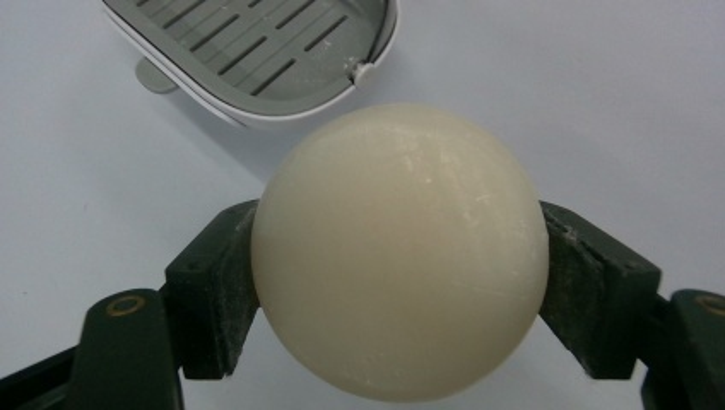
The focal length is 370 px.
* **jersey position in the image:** Not in the image.
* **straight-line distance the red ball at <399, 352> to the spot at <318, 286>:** Not in view.
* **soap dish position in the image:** <282, 52>
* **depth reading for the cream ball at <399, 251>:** 7.5 cm.
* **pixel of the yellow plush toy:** Not in frame.
